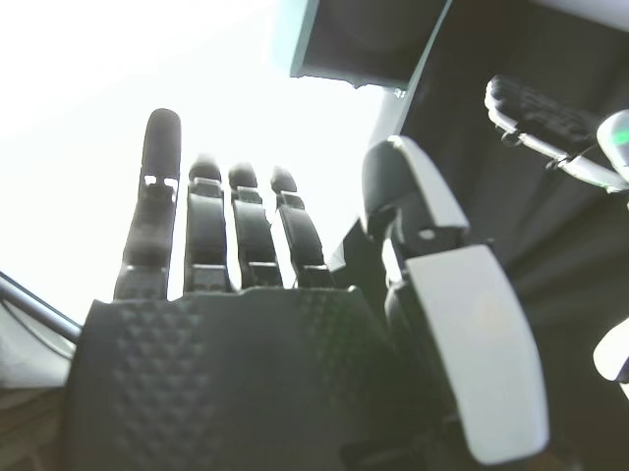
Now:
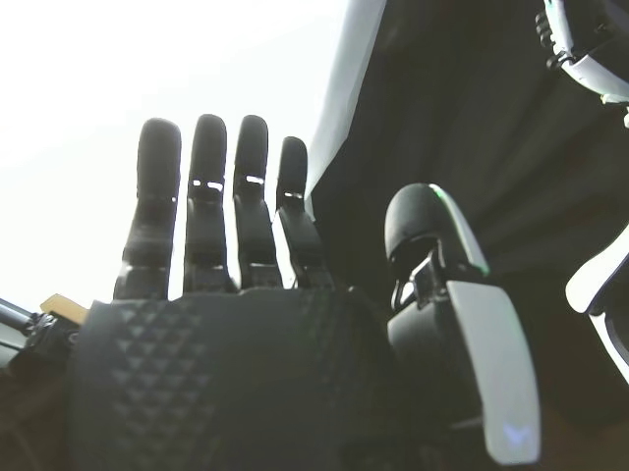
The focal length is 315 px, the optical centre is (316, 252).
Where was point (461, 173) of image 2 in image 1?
[487, 226]
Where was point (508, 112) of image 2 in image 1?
[533, 171]
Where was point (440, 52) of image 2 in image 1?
[468, 115]
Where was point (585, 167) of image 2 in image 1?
[611, 225]
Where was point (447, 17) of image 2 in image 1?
[474, 85]
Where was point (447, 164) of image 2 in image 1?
[474, 217]
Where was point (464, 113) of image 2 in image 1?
[490, 170]
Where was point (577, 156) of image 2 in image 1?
[603, 215]
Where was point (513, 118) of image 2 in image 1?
[538, 177]
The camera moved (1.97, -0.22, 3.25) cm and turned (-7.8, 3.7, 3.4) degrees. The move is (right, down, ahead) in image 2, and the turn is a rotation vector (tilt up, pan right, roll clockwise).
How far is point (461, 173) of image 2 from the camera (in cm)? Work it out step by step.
In image 1: (487, 226)
Lens distortion: small
Corrected for the turn = (487, 226) rotated by (7.8, -3.7, -3.4) degrees = (462, 174)
Disparity in x = 462 - 461 = 1 px, too small to triangulate
Estimated depth ≈ 79.2 cm
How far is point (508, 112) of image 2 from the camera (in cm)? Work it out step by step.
In image 1: (533, 171)
Lens distortion: too large to triangulate
Estimated depth ≈ 67.1 cm
